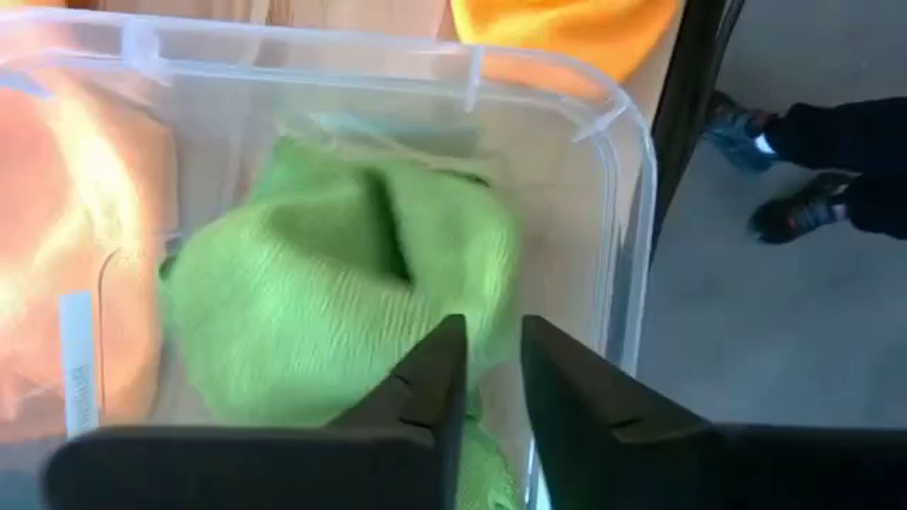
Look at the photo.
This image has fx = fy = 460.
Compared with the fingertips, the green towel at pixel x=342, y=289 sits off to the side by 5.1 centimetres to the left.
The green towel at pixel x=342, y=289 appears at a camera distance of 16.5 centimetres.
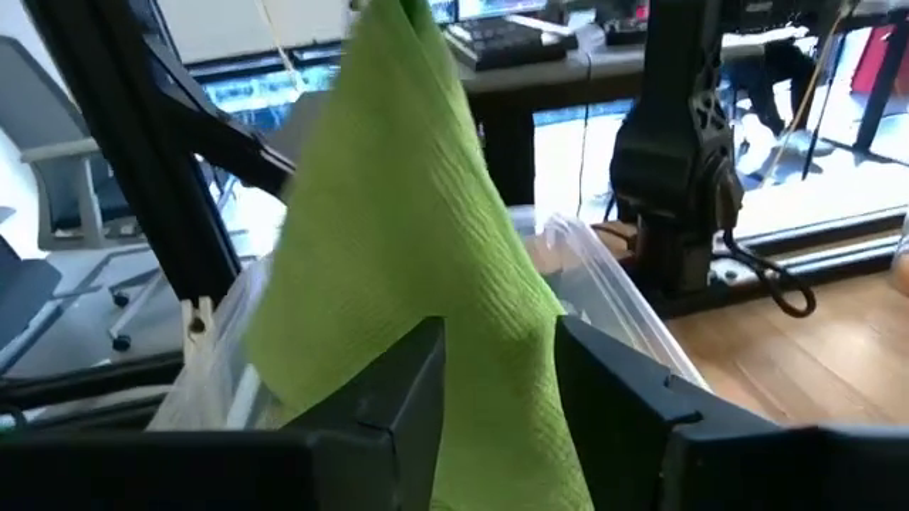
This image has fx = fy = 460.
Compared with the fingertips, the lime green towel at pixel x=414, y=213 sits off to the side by 2.3 centimetres to the left.
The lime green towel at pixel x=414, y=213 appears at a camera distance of 11.8 centimetres.
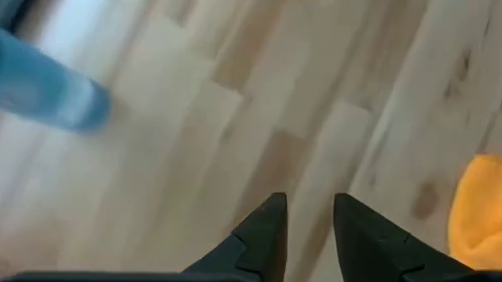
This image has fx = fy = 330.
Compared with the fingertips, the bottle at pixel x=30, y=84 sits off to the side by 20.6 centimetres to the left.
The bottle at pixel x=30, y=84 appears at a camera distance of 24.7 centimetres.
